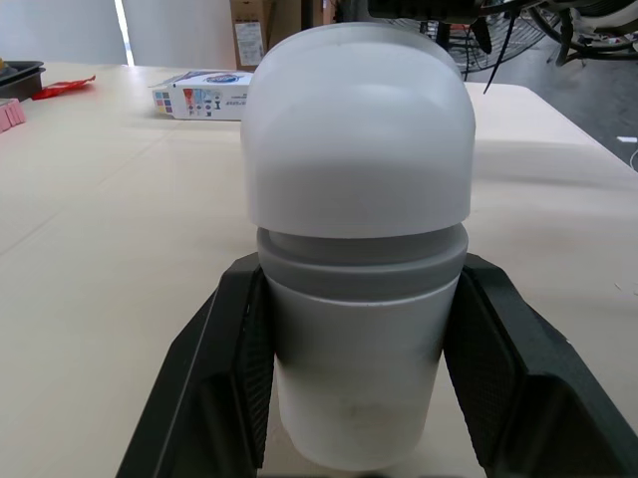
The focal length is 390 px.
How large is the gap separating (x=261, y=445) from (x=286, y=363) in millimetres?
18

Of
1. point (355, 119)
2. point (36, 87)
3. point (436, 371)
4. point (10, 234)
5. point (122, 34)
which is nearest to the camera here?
point (355, 119)

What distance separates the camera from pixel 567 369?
61 mm

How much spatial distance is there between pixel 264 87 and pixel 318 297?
1.50 inches

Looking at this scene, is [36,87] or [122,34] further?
[122,34]

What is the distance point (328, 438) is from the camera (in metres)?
0.089

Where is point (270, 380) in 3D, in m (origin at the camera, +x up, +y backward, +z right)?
(-0.030, -0.082, -0.011)

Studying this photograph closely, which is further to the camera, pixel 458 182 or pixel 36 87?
pixel 36 87

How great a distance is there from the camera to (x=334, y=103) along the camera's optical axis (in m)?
0.062

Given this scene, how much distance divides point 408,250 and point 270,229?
0.078 ft

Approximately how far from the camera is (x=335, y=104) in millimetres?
61

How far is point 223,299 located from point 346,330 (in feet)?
0.075

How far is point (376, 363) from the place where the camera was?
7.5 centimetres

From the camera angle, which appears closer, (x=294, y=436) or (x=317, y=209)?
(x=317, y=209)

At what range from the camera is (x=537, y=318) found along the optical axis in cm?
6.5

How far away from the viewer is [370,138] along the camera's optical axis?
60mm

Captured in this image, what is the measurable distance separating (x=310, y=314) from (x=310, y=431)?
0.123 feet

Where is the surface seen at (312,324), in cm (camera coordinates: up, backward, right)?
(-1.6, -7.2, -0.2)

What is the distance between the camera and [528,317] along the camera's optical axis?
6.5cm

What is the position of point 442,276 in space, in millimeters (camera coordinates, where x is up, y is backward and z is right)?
(-7, -69, 21)

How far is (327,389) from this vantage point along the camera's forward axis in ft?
0.267

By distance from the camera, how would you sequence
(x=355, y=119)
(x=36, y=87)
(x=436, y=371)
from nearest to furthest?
(x=355, y=119) → (x=436, y=371) → (x=36, y=87)

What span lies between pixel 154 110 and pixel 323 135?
415 mm
